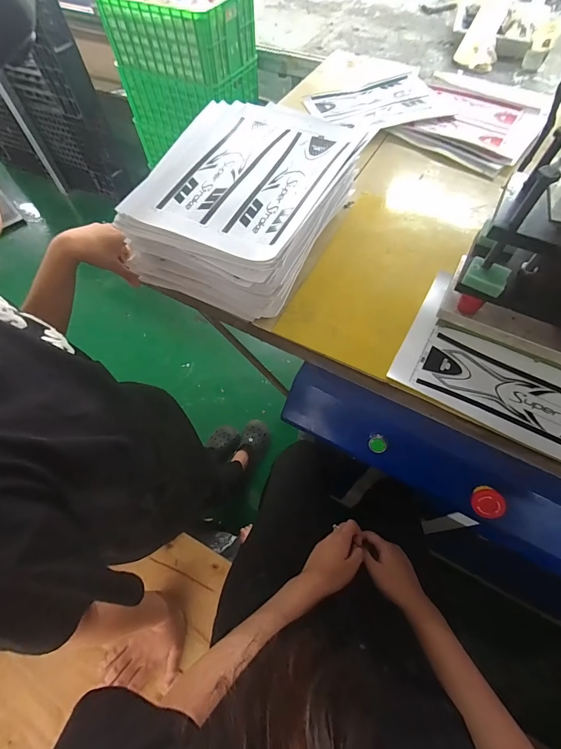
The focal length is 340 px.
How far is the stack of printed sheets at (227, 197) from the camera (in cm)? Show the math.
Edges: (275, 106), (202, 302)
Physical span ≈ 35.4 cm
Span in the image = √((275 − 202)² + (302 − 106)²) = 209 px
Depth = focal length × physical span / span in the image = 340 × 35.4 / 209 = 57.6 cm
